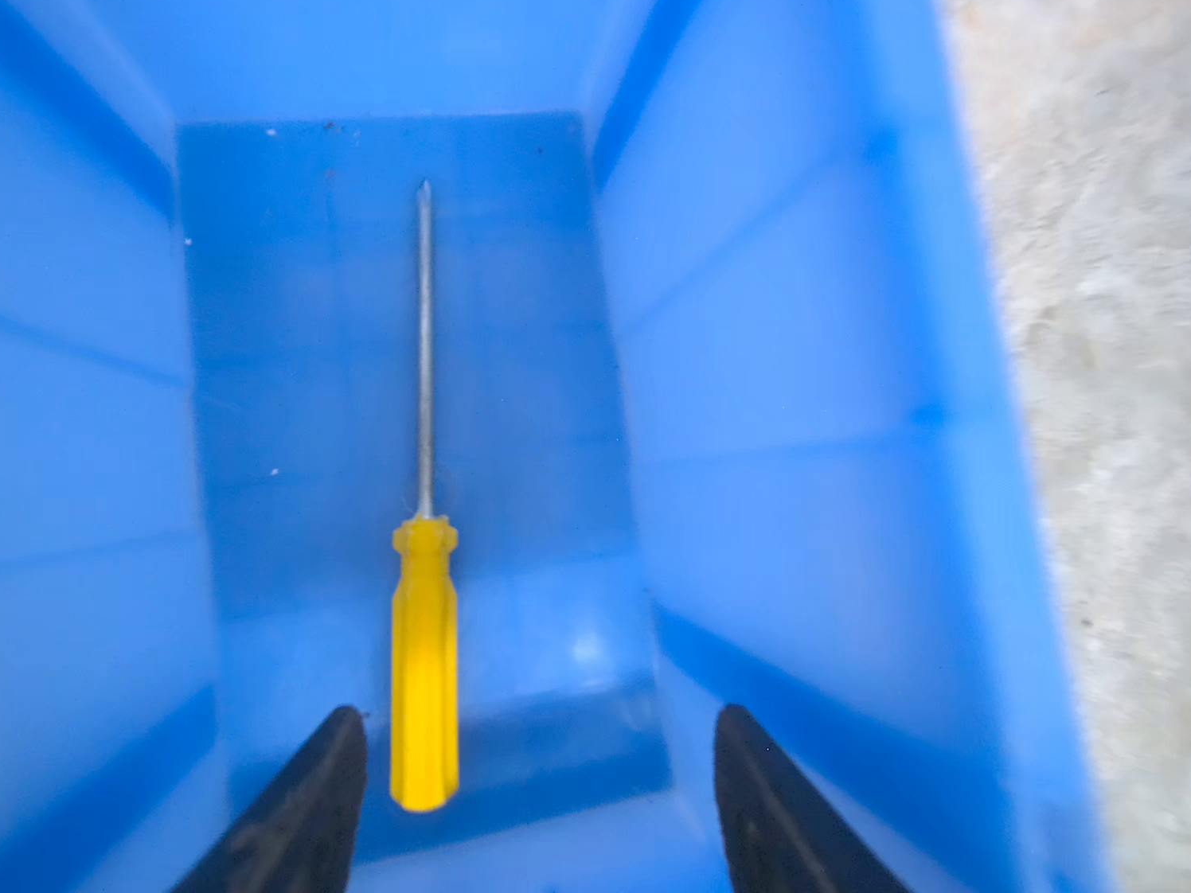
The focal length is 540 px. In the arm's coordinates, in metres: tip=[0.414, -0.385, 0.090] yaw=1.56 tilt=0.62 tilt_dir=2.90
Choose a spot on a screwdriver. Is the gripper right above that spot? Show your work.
Screwdriver: pixel (422, 781)
Going straight down, the gripper lands at: (510, 630)
Error right in the image: about -0.024 m
Error up in the image: about -0.030 m
Image right, in the arm's axes = (cos(yaw), sin(yaw)) = (cos(1.56), sin(1.56)) = (0.011, 1.000)
Image up, in the arm's axes = (-sin(yaw), cos(yaw)) = (-1.000, 0.011)
Move = error right * image right + error up * image up = -0.024 * (0.011, 1.000) + (-0.030) * (-1.000, 0.011) = (0.030, -0.024) m
New position = tip + move = (0.414, -0.385) + (0.030, -0.024) = (0.444, -0.409) m
Distance to move = sqrt(0.030^2 + (-0.024)^2) = 0.038 m
Lined up (within 0.02 m)? 0.038 >= 0.02, so no
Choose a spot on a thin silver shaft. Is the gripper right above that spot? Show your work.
Thin silver shaft: pixel (422, 198)
Going straight down, the gripper lands at: (510, 630)
Error right in the image: about -0.028 m
Error up in the image: about 0.124 m
Image right, in the arm's axes = (cos(yaw), sin(yaw)) = (cos(1.56), sin(1.56)) = (0.011, 1.000)
Image up, in the arm's axes = (-sin(yaw), cos(yaw)) = (-1.000, 0.011)
Move = error right * image right + error up * image up = -0.028 * (0.011, 1.000) + 0.124 * (-1.000, 0.011) = (-0.124, -0.027) m
New position = tip + move = (0.414, -0.385) + (-0.124, -0.027) = (0.290, -0.412) m
Distance to move = sqrt((-0.124)^2 + (-0.027)^2) = 0.127 m
Lined up (within 0.02 m)? 0.127 >= 0.02, so no
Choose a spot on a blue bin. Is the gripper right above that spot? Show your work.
Blue bin: pixel (115, 145)
Going straight down, the gripper lands at: (510, 630)
Error right in the image: about -0.100 m
Error up in the image: about 0.118 m
Image right, in the arm's axes = (cos(yaw), sin(yaw)) = (cos(1.56), sin(1.56)) = (0.011, 1.000)
Image up, in the arm's axes = (-sin(yaw), cos(yaw)) = (-1.000, 0.011)
Move = error right * image right + error up * image up = -0.100 * (0.011, 1.000) + 0.118 * (-1.000, 0.011) = (-0.119, -0.099) m
New position = tip + move = (0.414, -0.385) + (-0.119, -0.099) = (0.295, -0.484) m
Distance to move = sqrt((-0.119)^2 + (-0.099)^2) = 0.155 m
Lined up (within 0.02 m)? 0.155 >= 0.02, so no
